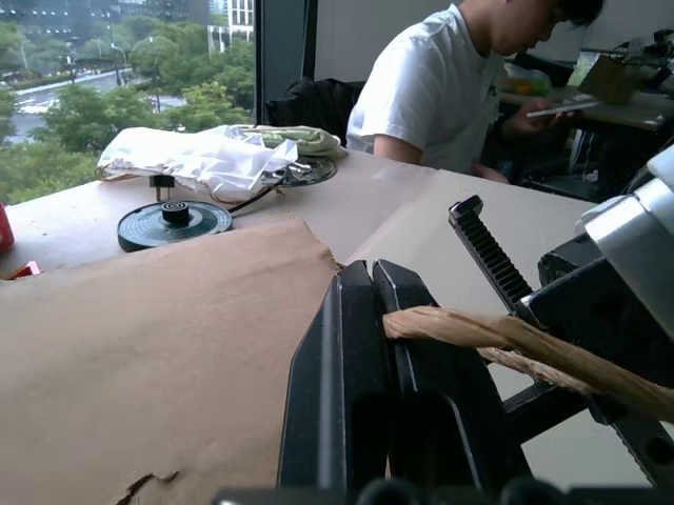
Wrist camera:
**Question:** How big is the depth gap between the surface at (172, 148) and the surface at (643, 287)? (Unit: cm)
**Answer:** 51.3

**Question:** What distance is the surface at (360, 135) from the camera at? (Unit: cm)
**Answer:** 85.2

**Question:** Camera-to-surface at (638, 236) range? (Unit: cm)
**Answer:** 8.7

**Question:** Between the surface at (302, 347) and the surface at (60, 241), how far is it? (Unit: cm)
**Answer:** 47.3

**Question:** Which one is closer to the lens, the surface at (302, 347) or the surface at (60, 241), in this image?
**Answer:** surface at (302, 347)

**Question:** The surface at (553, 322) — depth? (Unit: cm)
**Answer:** 10.2

